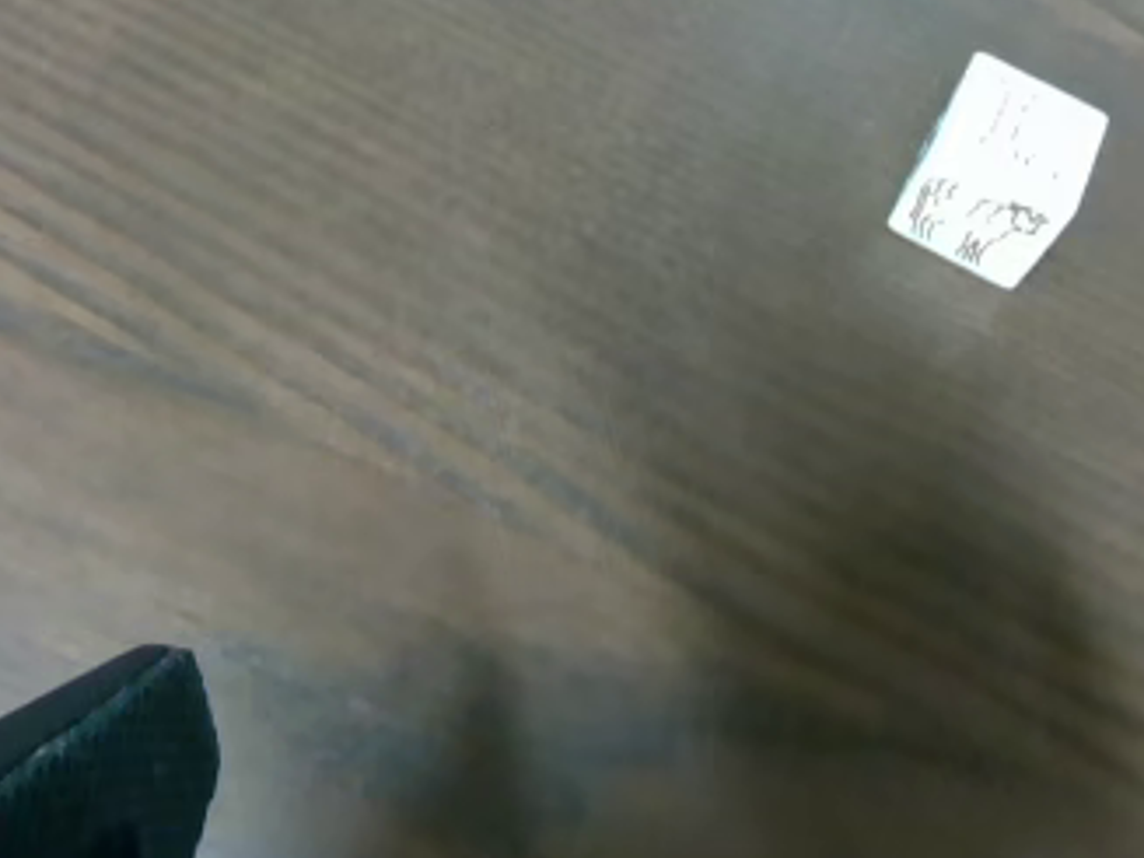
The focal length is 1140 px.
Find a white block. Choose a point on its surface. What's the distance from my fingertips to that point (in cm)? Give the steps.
Where the fingertips would meet: at (711, 712), depth ~ 9.5 cm
White block: at (1005, 166), depth ~ 21.8 cm
Forward = object depth - fingertip depth = 21.8 - 9.5 = 12.3 cm
Right of the fingertips ~ 5.5 cm
Down from the fingertips ~ -6.1 cm
Distance = sqrt(forward**2 + right**2 + down**2) = sqrt(12.3**2 + 5.5**2 + (-6.1)**2) = 14.8 cm
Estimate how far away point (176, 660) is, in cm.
9.2
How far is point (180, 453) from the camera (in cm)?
18.6
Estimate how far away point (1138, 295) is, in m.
0.248
